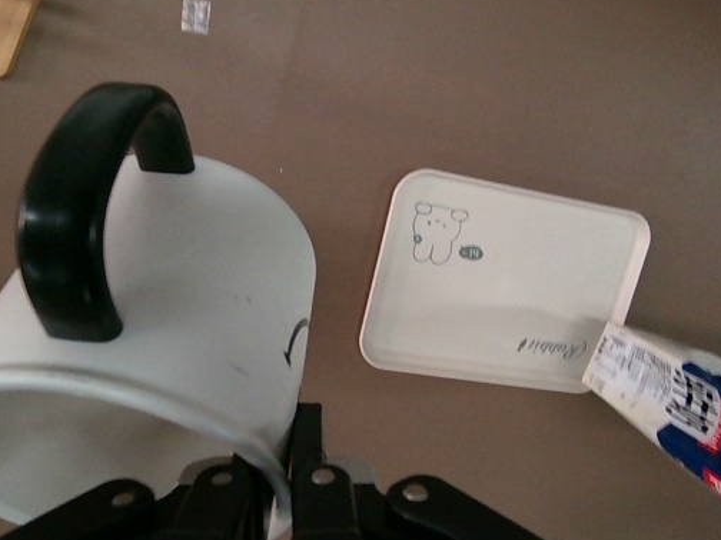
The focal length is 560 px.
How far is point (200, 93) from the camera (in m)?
0.52
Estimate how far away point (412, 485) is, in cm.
11.1
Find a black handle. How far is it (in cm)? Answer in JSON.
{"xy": [89, 210], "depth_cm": 9.6}
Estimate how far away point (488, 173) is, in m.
0.58
